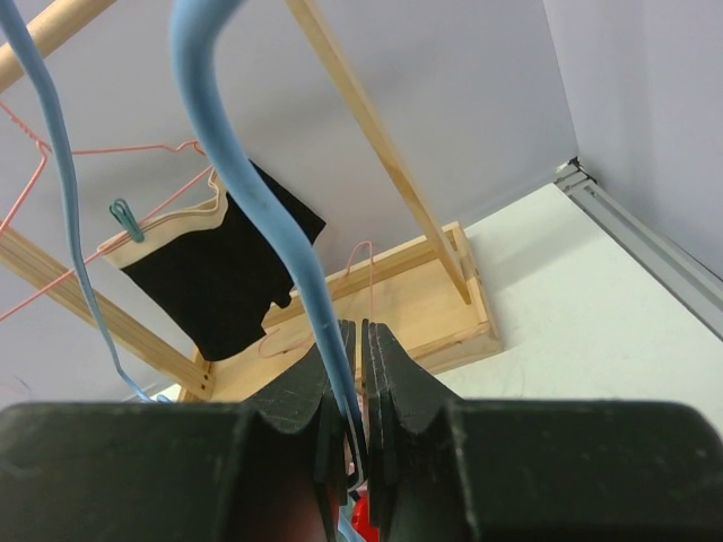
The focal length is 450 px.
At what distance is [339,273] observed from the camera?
2.640 feet

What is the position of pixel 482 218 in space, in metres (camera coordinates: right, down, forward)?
(0.224, -0.092, 0.805)

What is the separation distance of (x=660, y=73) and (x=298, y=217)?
513mm

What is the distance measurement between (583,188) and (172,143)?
2.151ft

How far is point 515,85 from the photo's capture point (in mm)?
683

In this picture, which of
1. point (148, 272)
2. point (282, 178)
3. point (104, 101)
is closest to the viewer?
point (148, 272)

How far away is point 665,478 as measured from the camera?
2.9cm

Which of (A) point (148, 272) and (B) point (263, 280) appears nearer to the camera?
(A) point (148, 272)

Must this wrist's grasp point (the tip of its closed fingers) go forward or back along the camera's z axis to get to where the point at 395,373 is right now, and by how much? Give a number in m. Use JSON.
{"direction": "back", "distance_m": 0.055}

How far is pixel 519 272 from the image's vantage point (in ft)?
2.189

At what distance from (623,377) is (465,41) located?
490 mm

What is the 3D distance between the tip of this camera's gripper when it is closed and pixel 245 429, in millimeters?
118

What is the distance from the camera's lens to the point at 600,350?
528 mm

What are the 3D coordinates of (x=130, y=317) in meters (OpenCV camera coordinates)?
(-0.375, 0.079, 0.724)

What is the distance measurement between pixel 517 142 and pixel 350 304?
1.307 ft

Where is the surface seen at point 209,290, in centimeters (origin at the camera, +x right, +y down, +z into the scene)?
(-20.7, 2.9, 61.3)

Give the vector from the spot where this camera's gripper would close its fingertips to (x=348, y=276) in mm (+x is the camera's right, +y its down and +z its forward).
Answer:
(-16, -7, 653)

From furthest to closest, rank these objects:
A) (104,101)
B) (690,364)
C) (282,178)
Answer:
(282,178)
(104,101)
(690,364)

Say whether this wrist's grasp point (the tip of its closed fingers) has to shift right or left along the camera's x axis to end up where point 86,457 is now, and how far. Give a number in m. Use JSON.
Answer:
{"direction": "left", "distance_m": 0.016}

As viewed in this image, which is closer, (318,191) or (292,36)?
(292,36)

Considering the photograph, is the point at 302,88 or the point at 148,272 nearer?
the point at 148,272

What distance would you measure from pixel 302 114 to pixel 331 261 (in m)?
0.281

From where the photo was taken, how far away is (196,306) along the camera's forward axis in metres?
0.602

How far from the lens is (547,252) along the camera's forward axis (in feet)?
2.186

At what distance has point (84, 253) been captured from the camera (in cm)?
75.3

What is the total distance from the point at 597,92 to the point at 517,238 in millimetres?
234

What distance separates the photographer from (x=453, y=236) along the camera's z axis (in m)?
0.724
